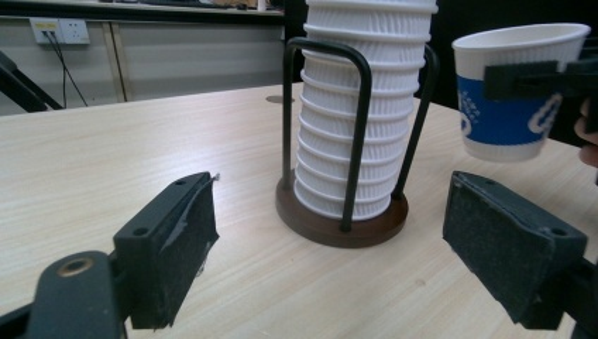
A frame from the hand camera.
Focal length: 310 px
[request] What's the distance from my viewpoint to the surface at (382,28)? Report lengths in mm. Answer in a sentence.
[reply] The surface at (382,28) lies at roughly 161mm from the camera.
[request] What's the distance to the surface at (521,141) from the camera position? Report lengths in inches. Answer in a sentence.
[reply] Along the camera's viewing axis, the surface at (521,141) is 9.0in out.
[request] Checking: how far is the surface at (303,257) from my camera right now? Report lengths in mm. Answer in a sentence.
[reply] In camera coordinates, the surface at (303,257) has a depth of 201mm.
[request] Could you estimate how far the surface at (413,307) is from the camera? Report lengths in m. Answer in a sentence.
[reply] From where the picture was taken, the surface at (413,307) is about 0.174m away.
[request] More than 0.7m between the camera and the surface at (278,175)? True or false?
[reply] False.
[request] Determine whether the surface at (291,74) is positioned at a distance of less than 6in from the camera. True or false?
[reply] False.
